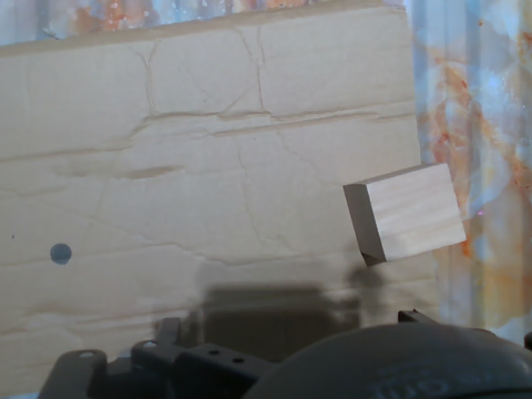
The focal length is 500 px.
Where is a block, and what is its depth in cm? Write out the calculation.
Position in the image: (401, 203)
Opposite edges: (354, 226), (456, 200)
Apparent span = sqrt((456 - 354)**2 + (226 - 200)**2) = 105 px
Actual span ~ 7.7 cm
Distance = focal length * actual span / apparent span = 500 * 7.7 / 105 = 36.7 cm
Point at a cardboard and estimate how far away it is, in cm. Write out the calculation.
Position in the image: (157, 147)
Opposite edges: (115, 33), (154, 324)
Apparent span = sqrt((154 - 115)**2 + (324 - 33)**2) = 294 px
Actual span ~ 24.7 cm
Distance = focal length * actual span / apparent span = 500 * 24.7 / 294 = 42.0 cm
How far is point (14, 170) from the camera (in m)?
0.421
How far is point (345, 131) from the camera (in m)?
0.419
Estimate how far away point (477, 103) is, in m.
0.426
